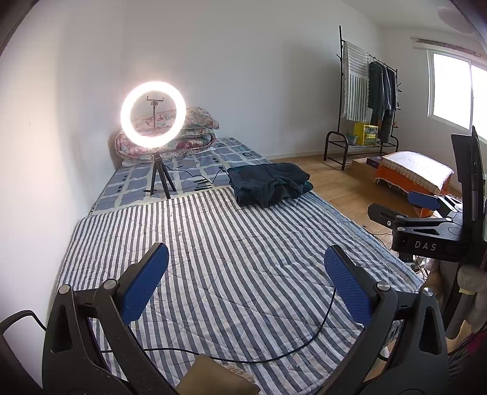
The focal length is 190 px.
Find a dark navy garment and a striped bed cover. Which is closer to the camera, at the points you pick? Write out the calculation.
Dark navy garment: pixel (264, 184), depth ≈ 70.3 cm
Striped bed cover: pixel (246, 288), depth ≈ 39.1 cm
Comparison: 39.1 < 70.3
Closer: striped bed cover
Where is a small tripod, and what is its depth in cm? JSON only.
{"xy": [158, 161], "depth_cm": 69.9}
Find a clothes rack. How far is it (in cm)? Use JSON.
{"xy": [344, 144], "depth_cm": 201.4}
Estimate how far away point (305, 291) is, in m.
0.375
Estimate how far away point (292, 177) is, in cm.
73.1
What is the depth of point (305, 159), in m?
2.231
